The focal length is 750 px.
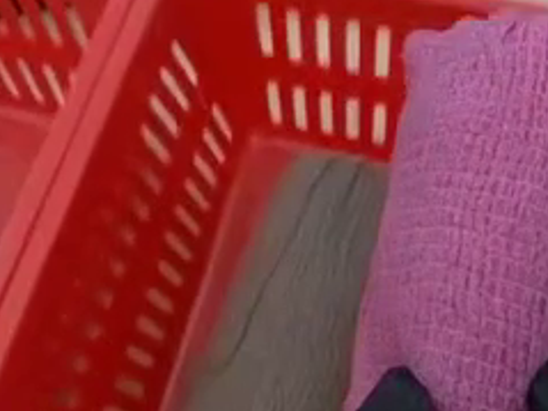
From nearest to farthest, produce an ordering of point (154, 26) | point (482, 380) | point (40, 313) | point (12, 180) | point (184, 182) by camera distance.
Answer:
1. point (482, 380)
2. point (40, 313)
3. point (154, 26)
4. point (184, 182)
5. point (12, 180)

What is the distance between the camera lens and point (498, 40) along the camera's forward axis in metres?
0.103

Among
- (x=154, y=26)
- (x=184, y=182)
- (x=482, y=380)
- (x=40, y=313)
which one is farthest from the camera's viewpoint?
(x=184, y=182)

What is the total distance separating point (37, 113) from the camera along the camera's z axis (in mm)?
218

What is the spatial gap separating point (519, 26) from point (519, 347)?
0.046 metres

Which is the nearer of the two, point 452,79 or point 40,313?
point 452,79

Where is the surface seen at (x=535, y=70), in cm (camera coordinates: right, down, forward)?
(3.6, -1.9, 10.0)

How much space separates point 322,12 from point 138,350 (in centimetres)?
8.4

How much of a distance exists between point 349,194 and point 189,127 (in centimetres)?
4.5

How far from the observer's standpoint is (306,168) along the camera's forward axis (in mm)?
201

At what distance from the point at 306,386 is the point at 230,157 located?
6.3 centimetres

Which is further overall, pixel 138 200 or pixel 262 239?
pixel 262 239

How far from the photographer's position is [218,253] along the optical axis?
0.194 meters

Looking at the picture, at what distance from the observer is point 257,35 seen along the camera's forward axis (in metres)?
0.174

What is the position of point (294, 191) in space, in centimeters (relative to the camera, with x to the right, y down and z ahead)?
(0.6, -0.3, 19.9)

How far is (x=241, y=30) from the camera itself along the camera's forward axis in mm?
173

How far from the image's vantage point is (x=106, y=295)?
0.156 metres

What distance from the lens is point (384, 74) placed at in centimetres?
17.3

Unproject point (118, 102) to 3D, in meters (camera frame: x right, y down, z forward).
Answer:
(-0.029, -0.019, 0.150)

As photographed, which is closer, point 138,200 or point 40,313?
point 40,313

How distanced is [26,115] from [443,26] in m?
0.121

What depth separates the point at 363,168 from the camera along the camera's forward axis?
19.8cm
